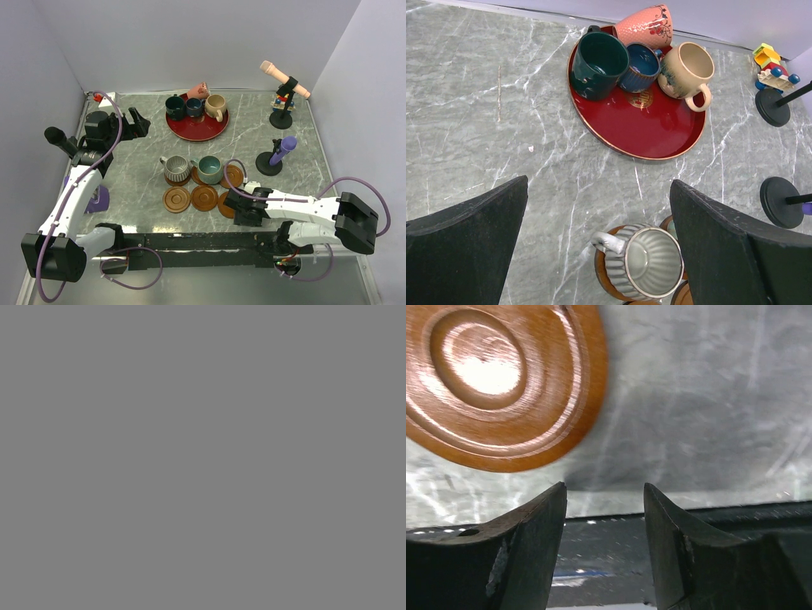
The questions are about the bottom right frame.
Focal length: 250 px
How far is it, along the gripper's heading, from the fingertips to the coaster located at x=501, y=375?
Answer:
about 1.3 cm
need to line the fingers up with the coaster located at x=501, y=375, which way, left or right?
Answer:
left
